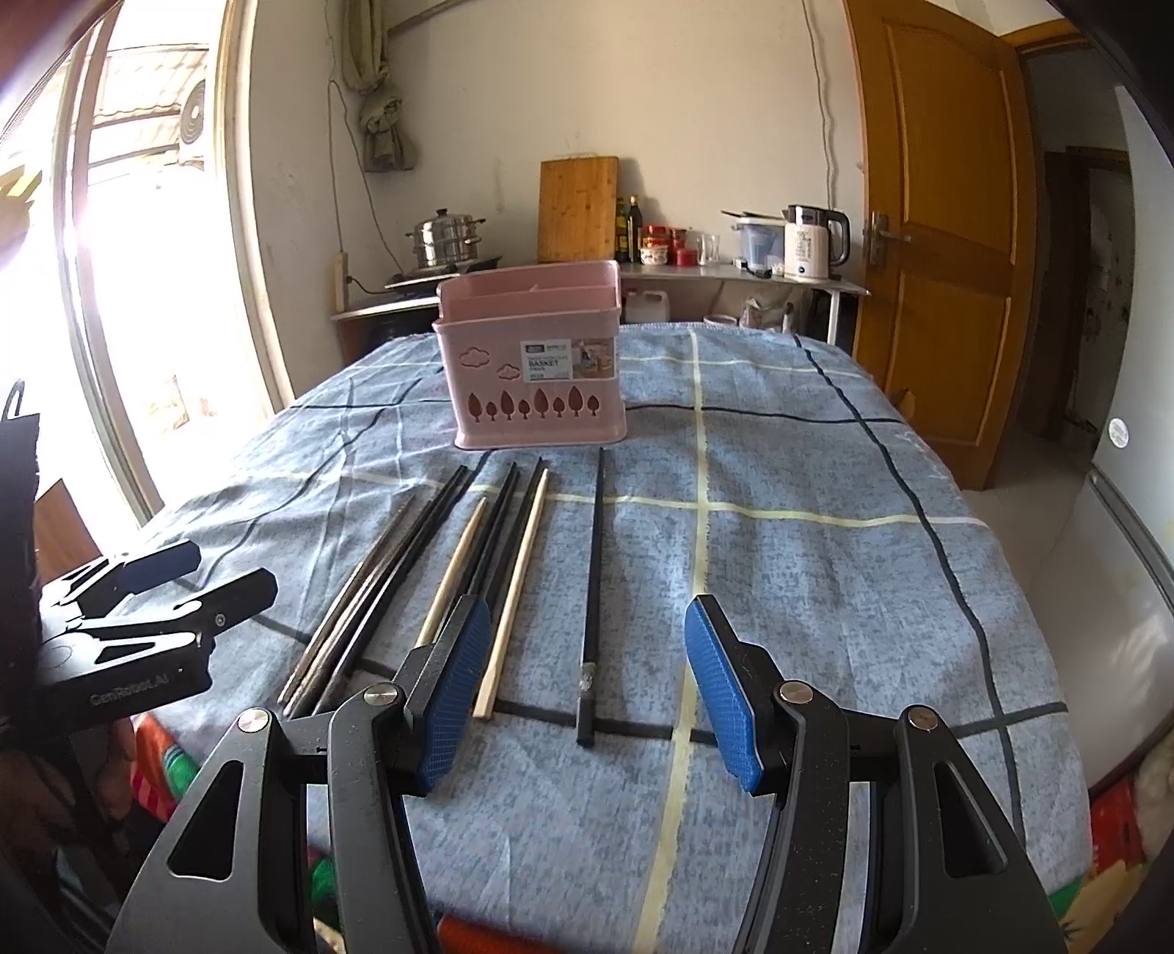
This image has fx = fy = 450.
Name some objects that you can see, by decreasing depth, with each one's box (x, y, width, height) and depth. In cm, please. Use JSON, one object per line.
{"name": "dark glass bottle", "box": [627, 195, 16, 69], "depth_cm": 146.3}
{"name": "wooden cutting board", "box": [537, 156, 82, 107], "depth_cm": 144.1}
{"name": "stainless steel pot", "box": [406, 208, 80, 61], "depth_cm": 136.7}
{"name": "clear plastic container", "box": [732, 216, 54, 58], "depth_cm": 125.1}
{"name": "white electric kettle", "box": [784, 205, 66, 76], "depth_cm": 105.2}
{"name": "pink plastic basket", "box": [434, 261, 192, 188], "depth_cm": 33.4}
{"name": "black chopstick", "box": [313, 466, 160, 249], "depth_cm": 28.5}
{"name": "black chopstick", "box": [482, 456, 62, 161], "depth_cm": 23.5}
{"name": "light wooden chopstick", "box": [414, 496, 72, 152], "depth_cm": 23.1}
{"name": "light wooden chopstick", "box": [473, 468, 77, 252], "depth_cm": 17.7}
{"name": "black chopstick", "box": [576, 447, 28, 301], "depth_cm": 17.3}

